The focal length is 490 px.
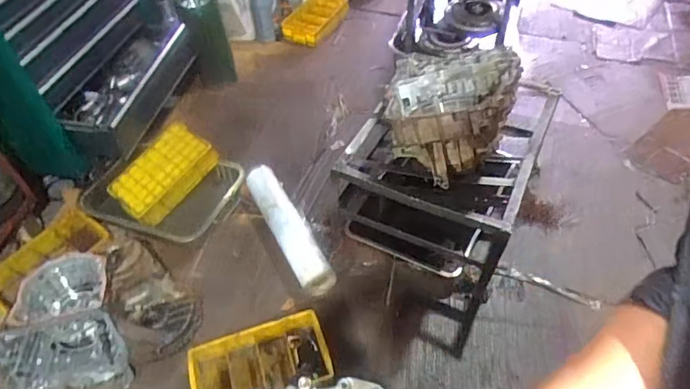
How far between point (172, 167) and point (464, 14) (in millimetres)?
1248

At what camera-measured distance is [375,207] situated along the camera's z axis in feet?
4.957

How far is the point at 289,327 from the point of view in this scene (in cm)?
135.9

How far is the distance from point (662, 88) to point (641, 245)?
790 millimetres

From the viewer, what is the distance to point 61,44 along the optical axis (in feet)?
5.967

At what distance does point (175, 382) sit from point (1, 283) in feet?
2.429

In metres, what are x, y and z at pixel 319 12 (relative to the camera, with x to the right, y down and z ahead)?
(-0.122, -0.870, 2.335)

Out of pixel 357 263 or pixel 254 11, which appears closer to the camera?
pixel 357 263

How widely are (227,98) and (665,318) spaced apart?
2.016 metres

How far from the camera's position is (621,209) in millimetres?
1587

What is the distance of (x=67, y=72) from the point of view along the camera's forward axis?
1.847 metres

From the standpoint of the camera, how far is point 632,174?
1.671 m

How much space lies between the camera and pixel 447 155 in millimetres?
1227

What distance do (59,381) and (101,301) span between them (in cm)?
29.1

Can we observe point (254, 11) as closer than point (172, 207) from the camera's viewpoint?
No

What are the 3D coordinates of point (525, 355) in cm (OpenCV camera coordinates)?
(48.8, 43.6, 131.8)

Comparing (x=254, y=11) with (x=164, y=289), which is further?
(x=254, y=11)

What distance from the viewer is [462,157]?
1.225 m

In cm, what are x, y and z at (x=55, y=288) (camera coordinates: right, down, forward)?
(-85.4, 27.7, 143.4)

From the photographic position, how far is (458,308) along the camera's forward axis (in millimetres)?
1406

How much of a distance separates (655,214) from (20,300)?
6.295ft

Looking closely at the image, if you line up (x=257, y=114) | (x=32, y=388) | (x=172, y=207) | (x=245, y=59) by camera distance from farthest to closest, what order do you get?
1. (x=245, y=59)
2. (x=257, y=114)
3. (x=172, y=207)
4. (x=32, y=388)

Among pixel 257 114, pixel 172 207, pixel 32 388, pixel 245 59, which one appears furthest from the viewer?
pixel 245 59
